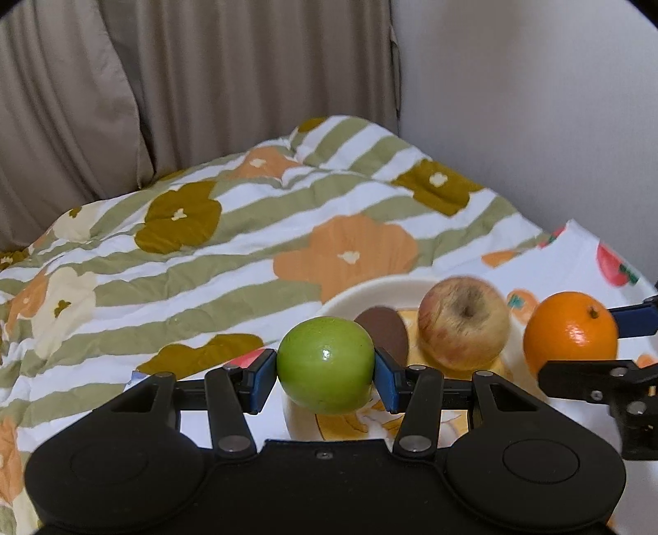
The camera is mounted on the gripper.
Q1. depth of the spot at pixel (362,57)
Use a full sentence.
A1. The distance between the lens and the spot at pixel (362,57) is 99.3 cm.

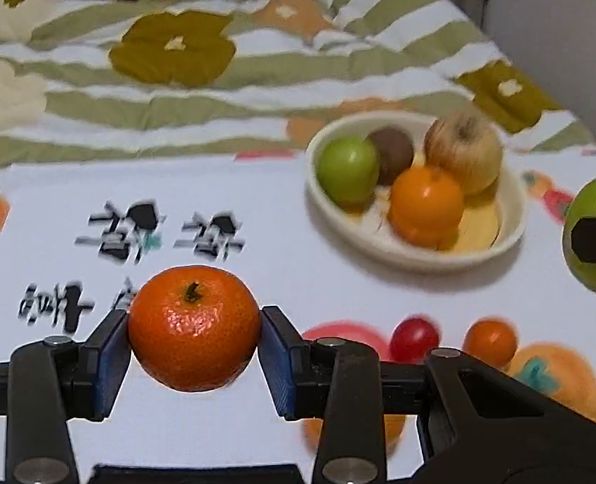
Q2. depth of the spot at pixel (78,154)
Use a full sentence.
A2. The distance between the lens and the spot at pixel (78,154) is 76.4 cm.

